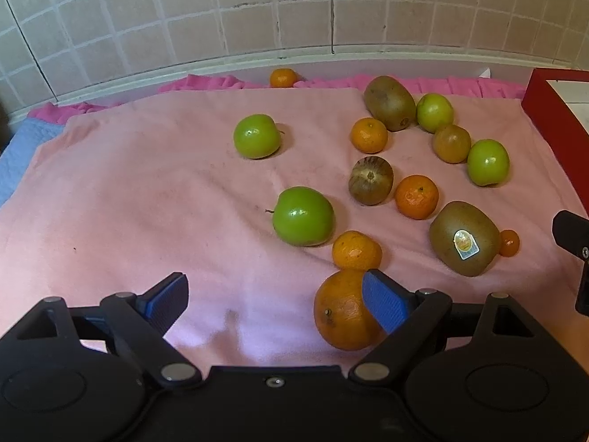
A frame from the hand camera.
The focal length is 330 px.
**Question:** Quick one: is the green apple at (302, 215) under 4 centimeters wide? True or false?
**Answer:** false

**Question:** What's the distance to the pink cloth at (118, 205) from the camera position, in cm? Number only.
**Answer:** 30.1

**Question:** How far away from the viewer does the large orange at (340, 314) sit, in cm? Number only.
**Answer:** 20.8

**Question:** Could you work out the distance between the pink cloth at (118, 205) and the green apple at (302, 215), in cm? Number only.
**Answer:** 17.9

